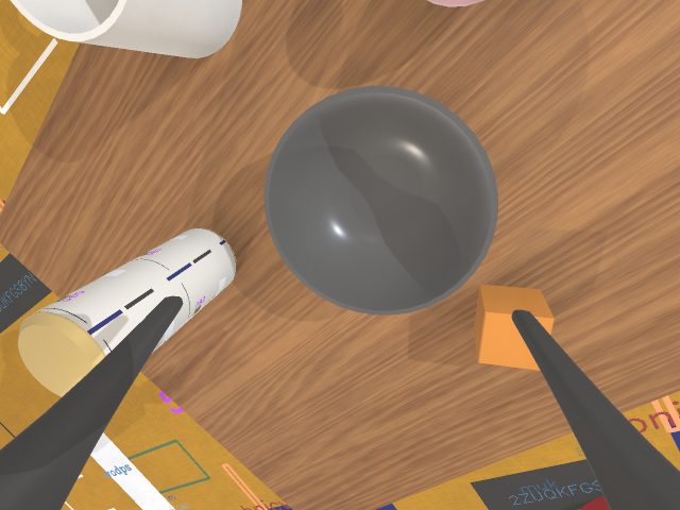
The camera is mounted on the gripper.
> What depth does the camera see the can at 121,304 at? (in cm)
19.6 cm
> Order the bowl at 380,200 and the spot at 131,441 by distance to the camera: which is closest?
The bowl at 380,200
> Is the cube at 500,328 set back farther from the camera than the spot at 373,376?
No
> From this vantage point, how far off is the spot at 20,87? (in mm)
287 mm
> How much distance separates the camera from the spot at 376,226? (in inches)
10.0 in
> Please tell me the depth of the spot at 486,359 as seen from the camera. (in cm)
23.4 cm
